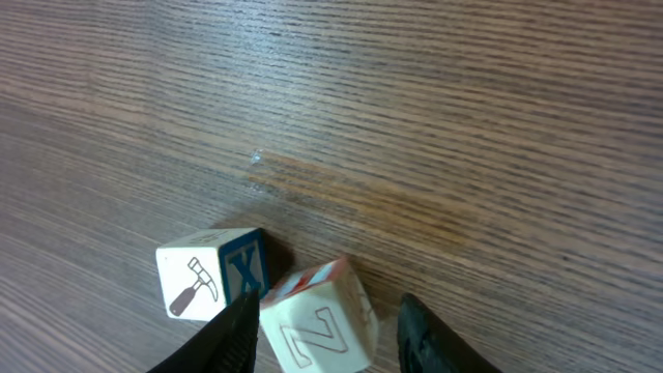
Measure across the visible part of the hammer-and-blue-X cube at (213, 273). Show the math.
True span: about 4.0 cm
Opposite edges: (161, 282), (265, 265)
Apparent span = sqrt((265 - 161)^2 + (282 - 265)^2) = 105 px
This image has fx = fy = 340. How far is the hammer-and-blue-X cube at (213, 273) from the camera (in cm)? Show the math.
Depth = focal length * true span / apparent span = 340 * 4.0 / 105 = 13.0 cm
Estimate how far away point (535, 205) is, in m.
0.11
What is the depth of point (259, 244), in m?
0.14
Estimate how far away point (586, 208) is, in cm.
10.3
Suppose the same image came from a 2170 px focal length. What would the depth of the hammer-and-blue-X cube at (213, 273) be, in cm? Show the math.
Depth = focal length * true span / apparent span = 2170 * 4.0 / 105 = 82.7 cm
